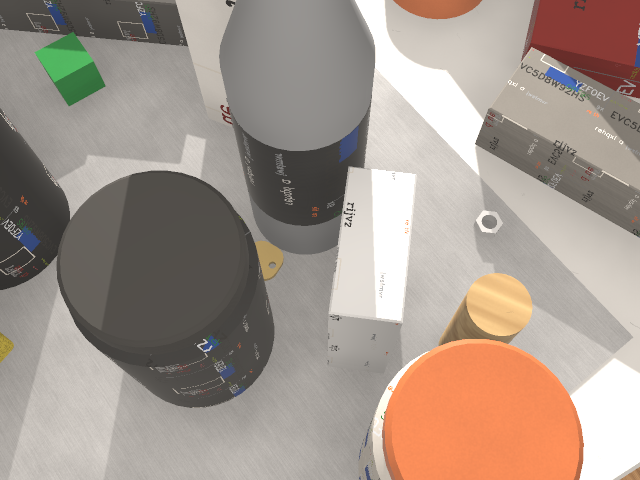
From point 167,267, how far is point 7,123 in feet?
0.402

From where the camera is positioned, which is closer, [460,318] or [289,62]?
[289,62]

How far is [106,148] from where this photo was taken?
1.368 ft

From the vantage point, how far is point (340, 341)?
31.7cm

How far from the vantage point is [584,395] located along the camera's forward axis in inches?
14.28

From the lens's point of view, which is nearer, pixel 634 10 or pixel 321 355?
pixel 321 355

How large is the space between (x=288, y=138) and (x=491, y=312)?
109 millimetres

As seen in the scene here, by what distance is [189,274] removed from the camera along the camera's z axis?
25.9 cm

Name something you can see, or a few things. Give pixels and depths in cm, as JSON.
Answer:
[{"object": "nut", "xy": [490, 217], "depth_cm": 39.5}, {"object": "jar", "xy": [168, 287], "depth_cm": 25.7}]

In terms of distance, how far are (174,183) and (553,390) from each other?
153 millimetres

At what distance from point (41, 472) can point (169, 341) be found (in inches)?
5.92

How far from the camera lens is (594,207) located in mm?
396

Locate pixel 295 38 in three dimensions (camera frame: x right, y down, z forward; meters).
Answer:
(-0.008, -0.067, 0.238)

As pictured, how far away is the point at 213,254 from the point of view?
262mm

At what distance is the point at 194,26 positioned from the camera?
0.342 meters

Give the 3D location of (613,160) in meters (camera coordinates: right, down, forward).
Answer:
(0.151, -0.041, 0.369)

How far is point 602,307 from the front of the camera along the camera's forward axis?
379mm

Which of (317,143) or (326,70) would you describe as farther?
(317,143)
